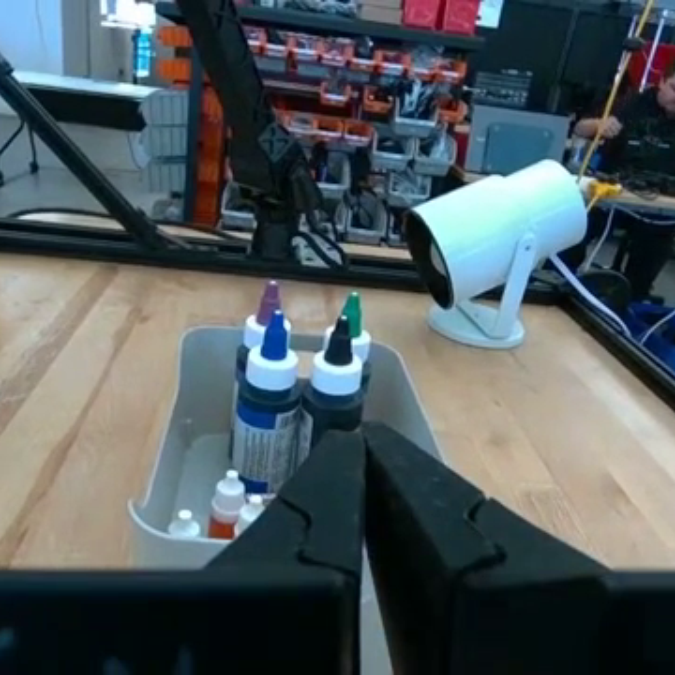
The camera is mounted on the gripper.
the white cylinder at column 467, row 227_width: 82 millimeters
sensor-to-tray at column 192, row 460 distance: 393 millimeters
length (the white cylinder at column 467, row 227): 167 millimeters
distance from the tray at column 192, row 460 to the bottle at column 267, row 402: 96 millimeters
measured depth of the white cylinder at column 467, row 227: 565 millimeters
